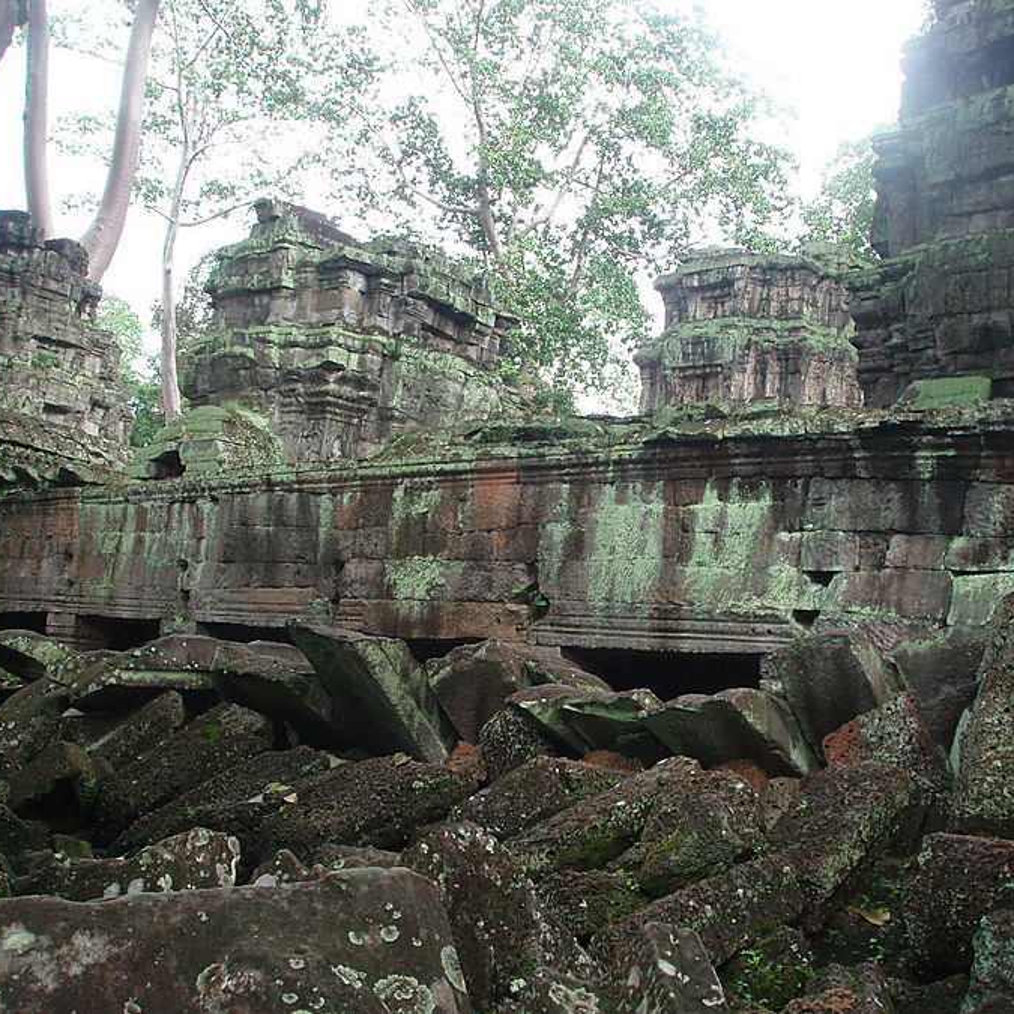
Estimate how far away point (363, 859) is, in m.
3.592
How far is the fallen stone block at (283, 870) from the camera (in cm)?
303.9
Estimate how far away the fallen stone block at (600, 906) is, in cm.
377.0
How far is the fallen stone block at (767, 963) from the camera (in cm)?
330.9
